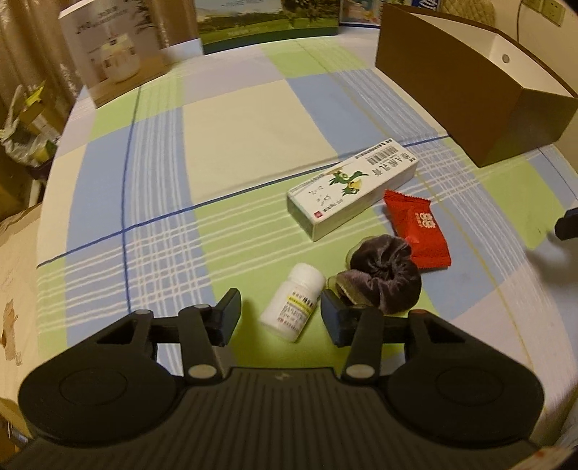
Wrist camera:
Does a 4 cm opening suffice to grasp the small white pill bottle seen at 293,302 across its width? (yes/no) Yes
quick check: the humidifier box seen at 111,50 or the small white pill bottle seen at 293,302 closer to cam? The small white pill bottle
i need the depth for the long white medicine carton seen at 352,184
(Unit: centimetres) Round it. 21 cm
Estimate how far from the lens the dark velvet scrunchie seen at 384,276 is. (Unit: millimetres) 162 mm
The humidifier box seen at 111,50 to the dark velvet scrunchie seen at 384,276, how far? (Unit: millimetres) 452 mm
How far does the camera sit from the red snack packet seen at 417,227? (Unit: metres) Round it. 0.19 m
